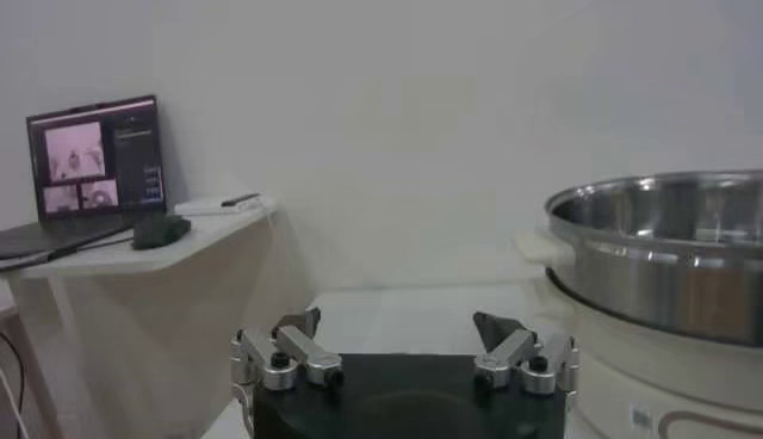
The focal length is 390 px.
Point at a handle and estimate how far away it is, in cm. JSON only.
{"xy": [544, 251], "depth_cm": 37.8}
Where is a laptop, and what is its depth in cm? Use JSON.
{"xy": [93, 142], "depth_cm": 86.2}
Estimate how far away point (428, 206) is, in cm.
75.5
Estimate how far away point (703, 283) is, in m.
0.28
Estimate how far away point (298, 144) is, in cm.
78.9
